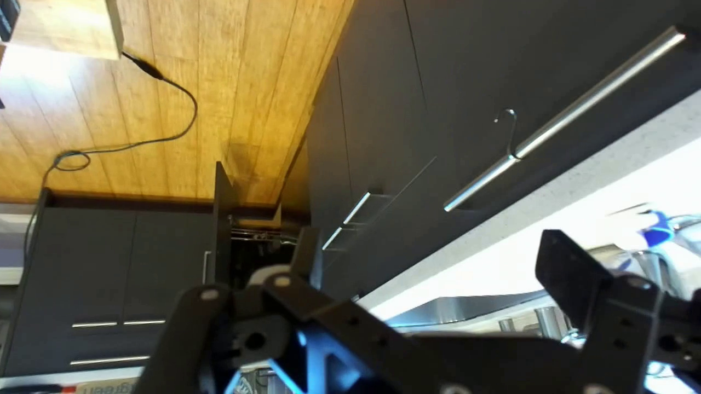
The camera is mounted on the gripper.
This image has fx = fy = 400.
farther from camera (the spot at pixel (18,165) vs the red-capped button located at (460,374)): Not in frame
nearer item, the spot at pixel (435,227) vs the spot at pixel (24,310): The spot at pixel (435,227)
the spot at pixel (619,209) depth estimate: 1.4 feet
